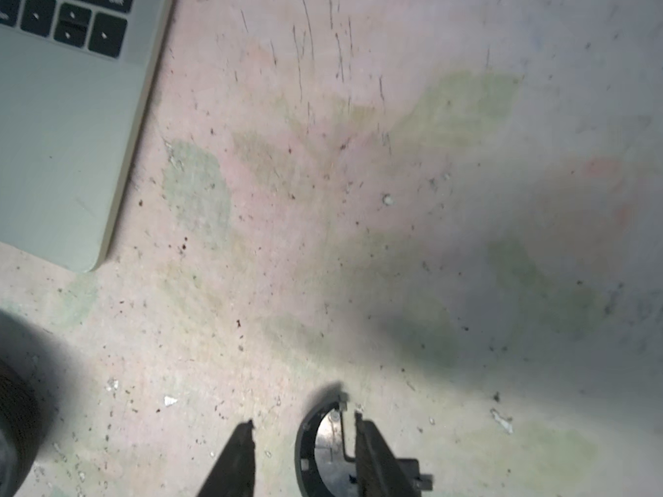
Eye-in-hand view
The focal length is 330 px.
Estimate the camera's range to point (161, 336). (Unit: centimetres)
15.5 centimetres

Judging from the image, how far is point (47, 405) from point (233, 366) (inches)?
4.2 inches

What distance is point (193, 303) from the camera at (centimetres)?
15.4 centimetres

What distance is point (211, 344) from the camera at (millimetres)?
154 millimetres

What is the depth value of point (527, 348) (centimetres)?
14.7 centimetres

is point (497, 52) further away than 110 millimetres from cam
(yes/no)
yes

